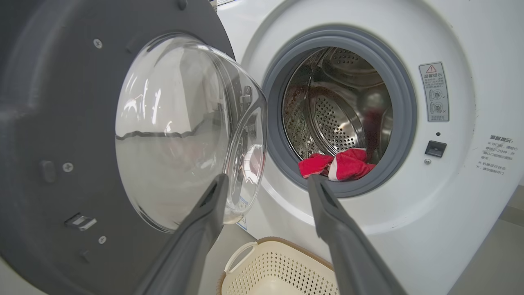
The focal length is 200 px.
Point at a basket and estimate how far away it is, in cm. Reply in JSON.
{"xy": [279, 269], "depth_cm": 58.5}
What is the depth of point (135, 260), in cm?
22.4
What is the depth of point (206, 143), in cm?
28.0
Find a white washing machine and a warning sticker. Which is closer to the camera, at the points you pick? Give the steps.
White washing machine: at (426, 202), depth ≈ 31.1 cm
Warning sticker: at (432, 71), depth ≈ 26.1 cm
Comparison: 26.1 < 31.1
Closer: warning sticker
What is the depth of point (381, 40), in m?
0.29
